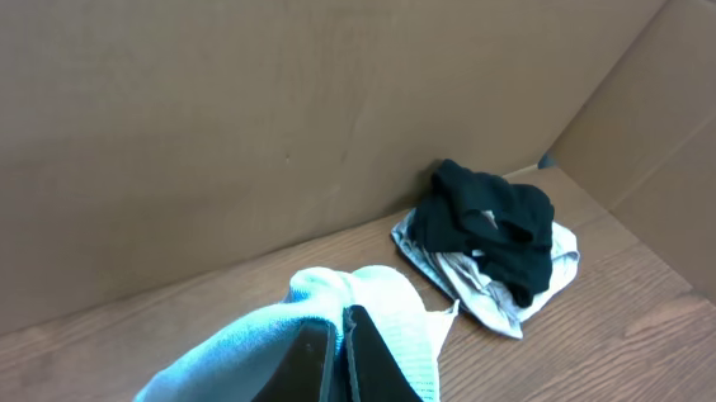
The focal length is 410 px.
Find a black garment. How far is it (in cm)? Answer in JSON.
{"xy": [451, 228], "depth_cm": 66.1}
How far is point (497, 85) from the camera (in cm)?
67.0
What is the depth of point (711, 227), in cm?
79.0
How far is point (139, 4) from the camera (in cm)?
30.6
